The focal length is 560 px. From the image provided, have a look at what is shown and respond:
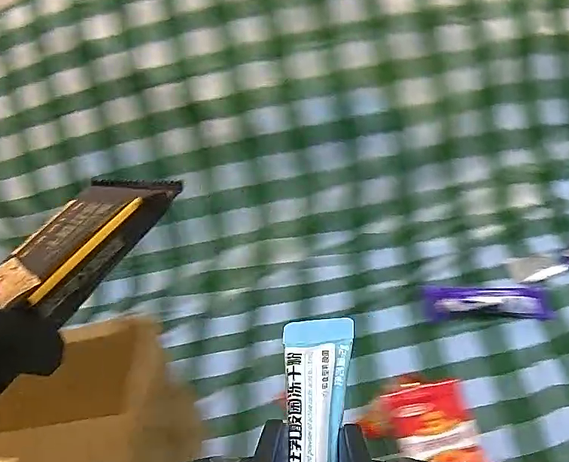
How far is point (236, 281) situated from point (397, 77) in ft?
0.994

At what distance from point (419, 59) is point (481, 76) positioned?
0.076 m

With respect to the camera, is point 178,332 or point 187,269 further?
point 187,269

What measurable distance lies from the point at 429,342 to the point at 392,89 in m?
0.310

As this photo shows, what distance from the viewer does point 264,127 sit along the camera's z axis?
668 millimetres

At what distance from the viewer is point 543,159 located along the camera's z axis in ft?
2.061

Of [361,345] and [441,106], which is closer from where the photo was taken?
[361,345]

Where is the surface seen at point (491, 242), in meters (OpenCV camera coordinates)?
(0.221, 0.009, 0.575)

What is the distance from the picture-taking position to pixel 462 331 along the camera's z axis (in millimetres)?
488

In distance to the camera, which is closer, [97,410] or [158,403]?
[158,403]

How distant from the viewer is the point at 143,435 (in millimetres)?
348

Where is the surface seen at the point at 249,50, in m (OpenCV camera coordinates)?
(-0.043, -0.217, 0.649)

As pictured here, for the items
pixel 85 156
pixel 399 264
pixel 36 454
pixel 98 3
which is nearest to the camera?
pixel 36 454

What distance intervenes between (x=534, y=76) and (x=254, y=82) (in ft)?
1.109

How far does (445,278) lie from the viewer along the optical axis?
549mm

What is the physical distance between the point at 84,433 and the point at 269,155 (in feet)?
1.238

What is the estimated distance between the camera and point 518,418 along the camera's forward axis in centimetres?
38.7

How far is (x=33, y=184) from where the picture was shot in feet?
2.319

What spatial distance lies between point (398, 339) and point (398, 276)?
93mm

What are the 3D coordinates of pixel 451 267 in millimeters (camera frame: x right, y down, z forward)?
(171, 35, 561)

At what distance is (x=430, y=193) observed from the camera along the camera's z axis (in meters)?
0.644

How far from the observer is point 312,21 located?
0.635 m

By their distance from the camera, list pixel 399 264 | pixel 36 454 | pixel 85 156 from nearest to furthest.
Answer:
pixel 36 454 < pixel 399 264 < pixel 85 156
